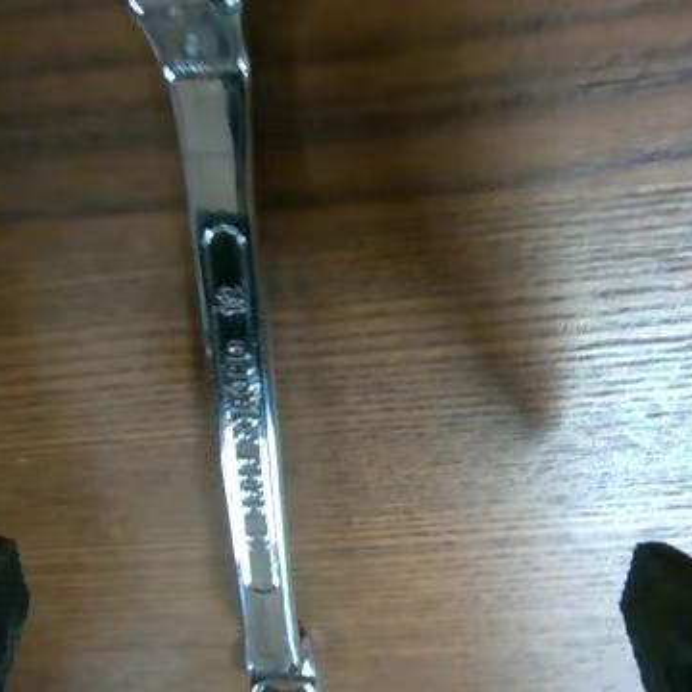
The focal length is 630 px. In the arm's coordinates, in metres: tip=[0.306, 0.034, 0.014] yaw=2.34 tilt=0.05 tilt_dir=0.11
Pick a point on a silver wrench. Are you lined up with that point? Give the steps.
Silver wrench: pixel (237, 385)
Spot straight below the gripper: (327, 467)
Gap right in the picture ≈ -0.014 m
Gap up in the picture ≈ 0.022 m
Picture right, in the arm's axes = (cos(yaw), sin(yaw)) = (cos(2.34), sin(2.34)) = (-0.696, 0.718)
Picture up, in the arm's axes = (-sin(yaw), cos(yaw)) = (-0.718, -0.696)
Move = gap right × picture right + gap up × picture up = -0.014 × (-0.696, 0.718) + 0.022 × (-0.718, -0.696) = (-0.006, -0.025) m
New position = tip + move = (0.306, 0.034) + (-0.006, -0.025) = (0.300, 0.009) m
Distance to move = √((-0.006)² + (-0.025)²) = 0.026 m
Lined up (within 0.02 m)? 0.026 ≥ 0.02, so no
